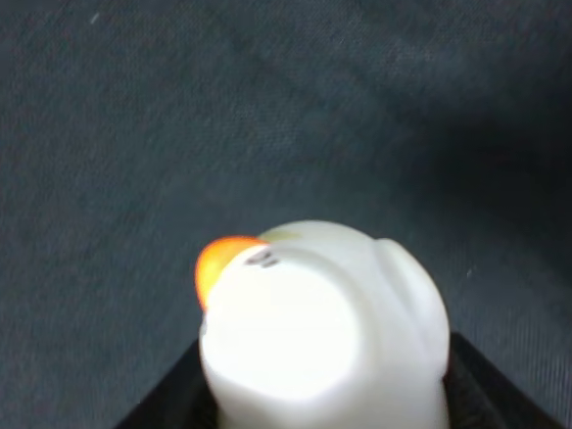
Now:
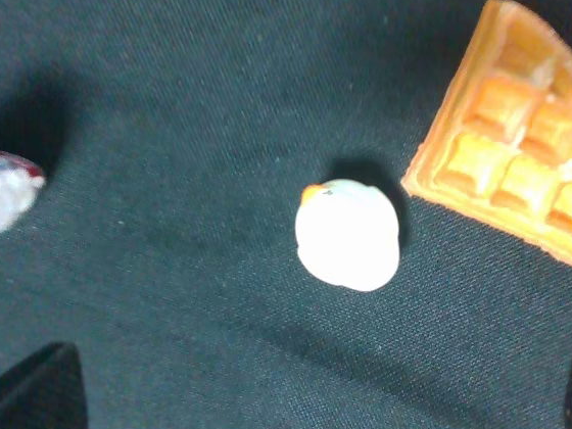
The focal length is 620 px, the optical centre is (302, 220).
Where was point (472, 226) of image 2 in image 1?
out of view
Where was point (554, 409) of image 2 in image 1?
out of view
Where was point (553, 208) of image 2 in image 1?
out of view
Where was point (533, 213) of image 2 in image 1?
out of view
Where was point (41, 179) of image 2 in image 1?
out of view
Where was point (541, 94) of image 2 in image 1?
out of view
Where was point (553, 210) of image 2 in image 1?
out of view
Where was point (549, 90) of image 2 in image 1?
out of view
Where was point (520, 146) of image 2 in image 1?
out of view
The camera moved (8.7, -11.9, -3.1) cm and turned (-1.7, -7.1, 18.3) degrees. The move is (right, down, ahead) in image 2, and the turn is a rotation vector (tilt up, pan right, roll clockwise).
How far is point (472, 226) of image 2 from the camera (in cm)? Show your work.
Same point in image 1: out of view, so can't triangulate
Estimated depth ≈ 28.5 cm
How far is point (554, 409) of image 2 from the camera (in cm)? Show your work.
Same point in image 1: out of view, so can't triangulate
Estimated depth ≈ 29.4 cm
